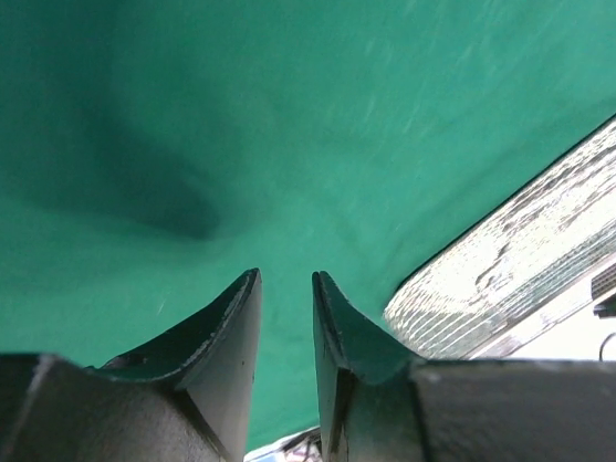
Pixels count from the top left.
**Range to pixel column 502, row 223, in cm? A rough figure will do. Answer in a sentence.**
Pixel column 502, row 223 is at a depth of 30 cm.

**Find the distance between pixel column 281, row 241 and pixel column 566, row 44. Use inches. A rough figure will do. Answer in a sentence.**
The direct distance between pixel column 281, row 241 and pixel column 566, row 44 works out to 6 in.

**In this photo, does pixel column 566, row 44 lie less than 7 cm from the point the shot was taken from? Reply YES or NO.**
NO.

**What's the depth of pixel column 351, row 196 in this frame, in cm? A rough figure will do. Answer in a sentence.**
Pixel column 351, row 196 lies at roughly 19 cm from the camera.

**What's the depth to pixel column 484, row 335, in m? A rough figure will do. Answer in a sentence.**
The range from the camera to pixel column 484, row 335 is 0.28 m.

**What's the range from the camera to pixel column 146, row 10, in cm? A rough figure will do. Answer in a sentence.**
The estimated depth of pixel column 146, row 10 from the camera is 9 cm.

